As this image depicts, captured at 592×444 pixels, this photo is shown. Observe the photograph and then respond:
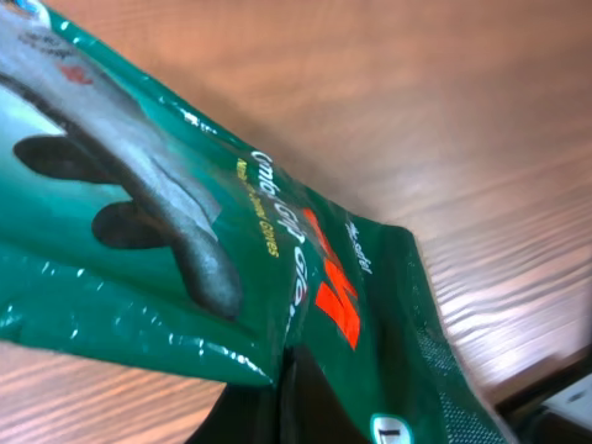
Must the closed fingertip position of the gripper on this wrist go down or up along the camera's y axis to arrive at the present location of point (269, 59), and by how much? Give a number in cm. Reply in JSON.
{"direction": "up", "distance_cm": 17.8}

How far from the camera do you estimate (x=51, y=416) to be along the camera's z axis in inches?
11.60

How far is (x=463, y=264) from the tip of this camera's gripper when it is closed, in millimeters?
366

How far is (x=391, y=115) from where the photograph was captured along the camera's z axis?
393mm

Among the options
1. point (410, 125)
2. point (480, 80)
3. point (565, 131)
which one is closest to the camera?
point (410, 125)

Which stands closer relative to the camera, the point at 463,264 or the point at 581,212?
the point at 463,264

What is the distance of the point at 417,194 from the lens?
0.400 metres

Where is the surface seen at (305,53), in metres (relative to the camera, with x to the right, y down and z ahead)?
(0.008, -0.154, 0.366)

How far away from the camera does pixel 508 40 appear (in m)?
0.441

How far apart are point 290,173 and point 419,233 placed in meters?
0.145

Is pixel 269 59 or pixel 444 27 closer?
pixel 269 59

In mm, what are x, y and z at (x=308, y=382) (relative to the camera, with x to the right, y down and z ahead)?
(2, 29, 72)

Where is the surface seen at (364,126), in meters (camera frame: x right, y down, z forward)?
(0.064, -0.091, 0.383)

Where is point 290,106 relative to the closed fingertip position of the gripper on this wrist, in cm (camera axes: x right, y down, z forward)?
(-0.1, -13.7, 26.5)

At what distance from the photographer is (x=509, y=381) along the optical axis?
17.05 inches

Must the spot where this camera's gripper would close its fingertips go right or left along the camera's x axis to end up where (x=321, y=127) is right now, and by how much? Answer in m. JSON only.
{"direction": "right", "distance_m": 0.028}

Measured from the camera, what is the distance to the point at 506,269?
1.422 ft

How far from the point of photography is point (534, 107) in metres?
0.451

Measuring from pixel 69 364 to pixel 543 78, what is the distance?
54.9cm

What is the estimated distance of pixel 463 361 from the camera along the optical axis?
41.3 centimetres

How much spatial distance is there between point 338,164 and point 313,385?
0.316m

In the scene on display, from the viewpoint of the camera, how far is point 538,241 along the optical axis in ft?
1.471

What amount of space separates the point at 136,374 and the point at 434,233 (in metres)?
0.303

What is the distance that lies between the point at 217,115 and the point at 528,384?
0.428 m

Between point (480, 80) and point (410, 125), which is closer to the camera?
point (410, 125)

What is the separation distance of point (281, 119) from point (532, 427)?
35.7 cm

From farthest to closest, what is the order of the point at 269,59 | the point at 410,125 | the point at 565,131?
the point at 565,131 → the point at 410,125 → the point at 269,59
